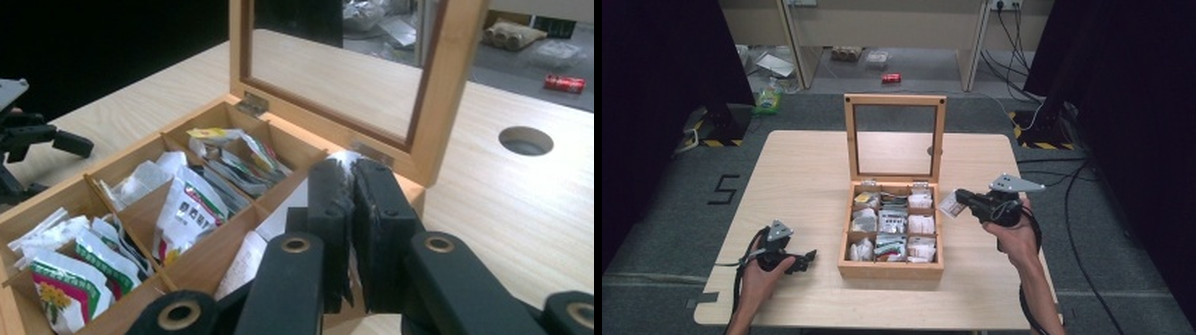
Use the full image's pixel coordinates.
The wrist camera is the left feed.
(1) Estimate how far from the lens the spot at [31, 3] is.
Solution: 737 mm
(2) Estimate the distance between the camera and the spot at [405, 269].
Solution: 73 mm
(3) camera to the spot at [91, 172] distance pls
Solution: 295 mm
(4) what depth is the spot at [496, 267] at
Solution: 253 mm
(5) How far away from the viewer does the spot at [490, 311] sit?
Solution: 51 mm
